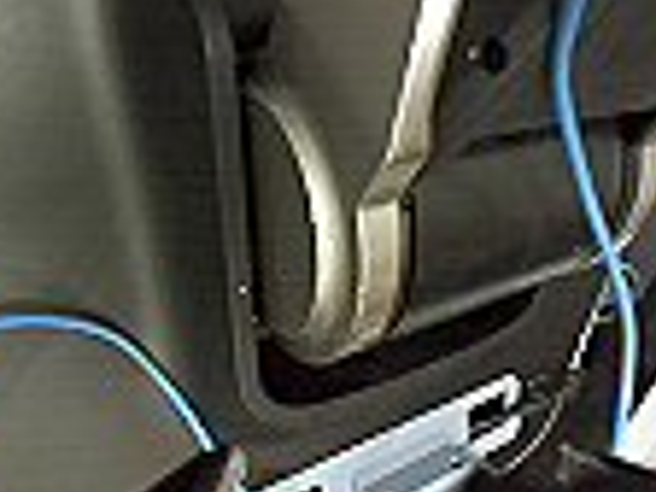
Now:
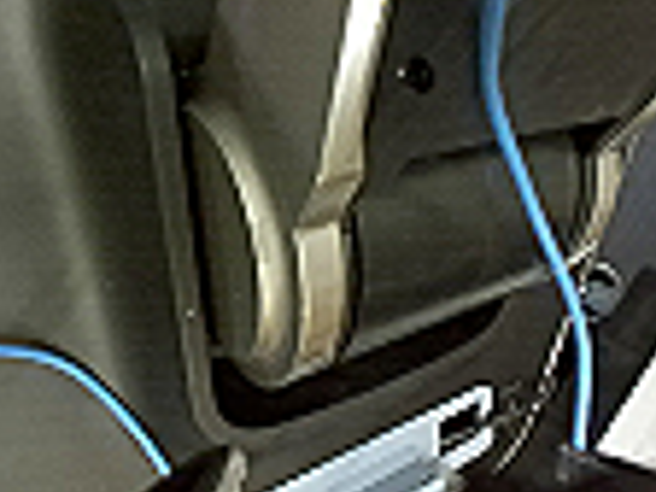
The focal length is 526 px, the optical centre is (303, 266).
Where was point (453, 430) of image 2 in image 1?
[481, 418]
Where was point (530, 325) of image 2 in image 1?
[558, 316]
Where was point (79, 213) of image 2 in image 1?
[134, 190]
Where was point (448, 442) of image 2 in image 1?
[475, 429]
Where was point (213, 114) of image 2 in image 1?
[277, 98]
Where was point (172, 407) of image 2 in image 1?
[219, 382]
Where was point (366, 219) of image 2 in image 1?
[424, 200]
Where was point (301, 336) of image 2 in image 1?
[357, 313]
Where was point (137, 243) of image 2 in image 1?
[191, 220]
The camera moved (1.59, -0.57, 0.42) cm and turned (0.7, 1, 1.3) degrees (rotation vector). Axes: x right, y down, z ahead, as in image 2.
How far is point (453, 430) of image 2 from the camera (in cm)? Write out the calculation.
Match in image 1: (481, 418)
Lens distortion: small
Without the rotation = (481, 418) rotated by (-0.7, -1, -1.3) degrees = (475, 420)
Disparity in x = 475 - 453 = 22 px
Pixels from centre = 475 - 303 = 172 px
Depth = (focal length · move right - pixels from centre · move ahead) / disparity = (526 · 1.59 - 172 · 0.42) / 22 = (836.34 - 72.24) / 22 = 764.1 / 22 = 34.7 cm
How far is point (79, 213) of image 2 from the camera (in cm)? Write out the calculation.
Match in image 1: (134, 190)
Lens distortion: small
Without the rotation = (134, 190) rotated by (-0.7, -1, -1.3) degrees = (122, 200)
Disparity in x = 122 - 79 = 43 px
Pixels from centre = 122 - 303 = -181 px
Depth = (focal length · move right - pixels from centre · move ahead) / disparity = (526 · 1.59 - (-181) · 0.42) / 43 = (836.34 - (-76.02)) / 43 = 912.36 / 43 = 21.2 cm
